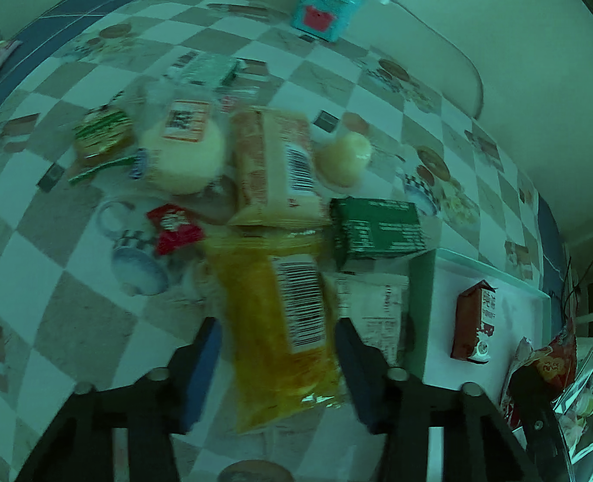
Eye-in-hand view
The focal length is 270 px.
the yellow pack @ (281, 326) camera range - 118 mm
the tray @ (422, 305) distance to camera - 175 mm
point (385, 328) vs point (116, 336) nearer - point (116, 336)
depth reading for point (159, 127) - 131 mm
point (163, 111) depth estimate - 134 mm
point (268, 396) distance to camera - 116 mm
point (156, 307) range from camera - 141 mm
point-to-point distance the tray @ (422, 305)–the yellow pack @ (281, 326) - 114 mm
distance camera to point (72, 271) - 127 mm
